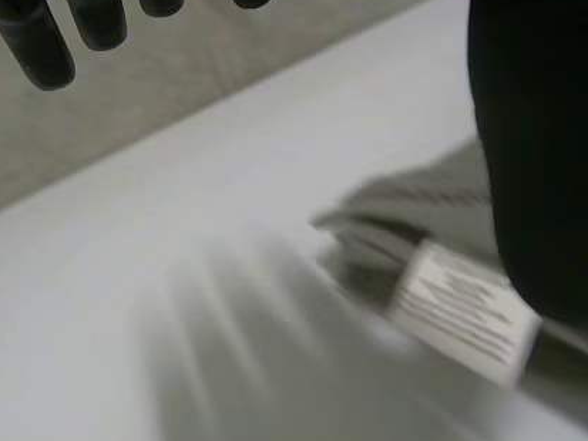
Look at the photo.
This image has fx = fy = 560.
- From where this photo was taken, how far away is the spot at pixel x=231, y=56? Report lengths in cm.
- roughly 66.2 centimetres
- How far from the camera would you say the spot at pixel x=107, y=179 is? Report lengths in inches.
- roughly 23.7 inches
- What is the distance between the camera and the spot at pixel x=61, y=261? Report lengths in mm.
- roughly 519 millimetres
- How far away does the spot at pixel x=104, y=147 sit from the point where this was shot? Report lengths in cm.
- roughly 64.3 centimetres
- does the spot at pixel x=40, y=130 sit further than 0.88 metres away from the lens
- no
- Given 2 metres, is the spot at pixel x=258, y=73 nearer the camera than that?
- yes
